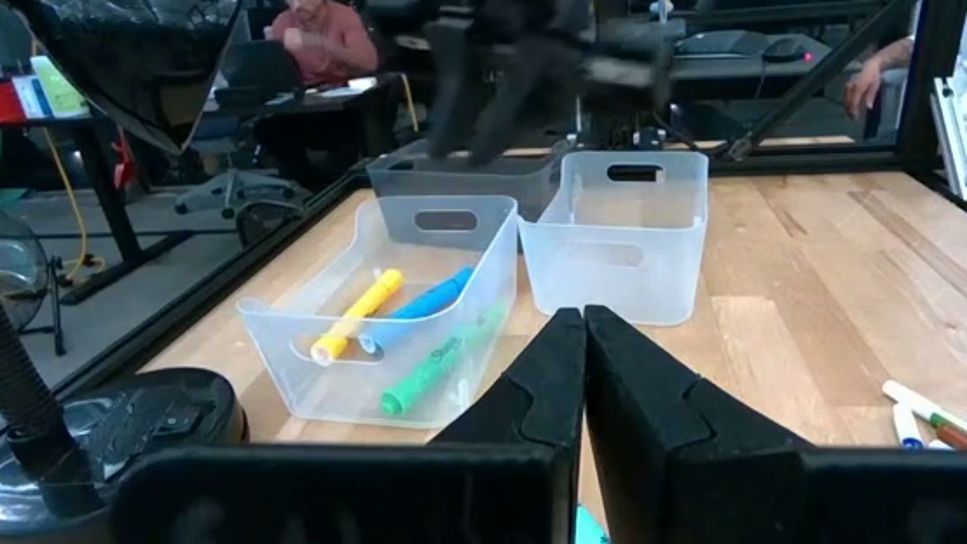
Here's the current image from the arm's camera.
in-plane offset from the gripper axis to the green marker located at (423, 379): Left by 0.071 m, down by 0.131 m
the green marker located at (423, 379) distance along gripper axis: 0.179 m
